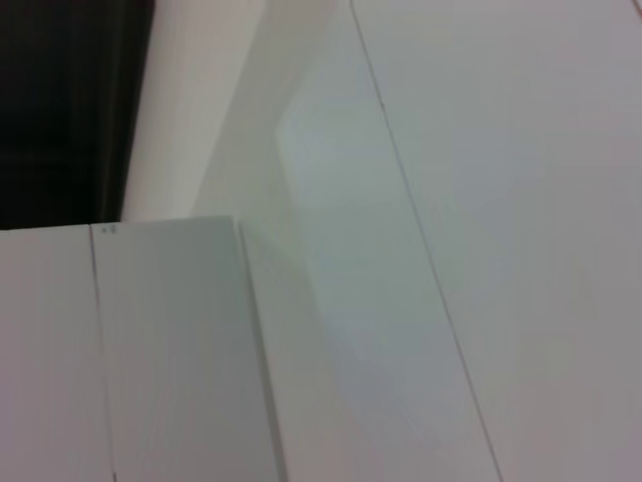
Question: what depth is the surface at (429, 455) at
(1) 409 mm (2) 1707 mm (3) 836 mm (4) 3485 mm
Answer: 3

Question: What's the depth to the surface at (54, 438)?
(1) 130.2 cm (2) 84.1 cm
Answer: 1

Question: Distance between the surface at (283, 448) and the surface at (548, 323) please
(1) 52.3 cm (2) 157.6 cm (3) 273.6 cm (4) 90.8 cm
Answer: 4

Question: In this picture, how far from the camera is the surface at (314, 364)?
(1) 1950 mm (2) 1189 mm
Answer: 2

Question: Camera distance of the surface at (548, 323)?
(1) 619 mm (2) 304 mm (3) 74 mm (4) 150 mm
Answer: 1

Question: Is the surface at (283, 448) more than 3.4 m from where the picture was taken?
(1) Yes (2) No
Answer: 2

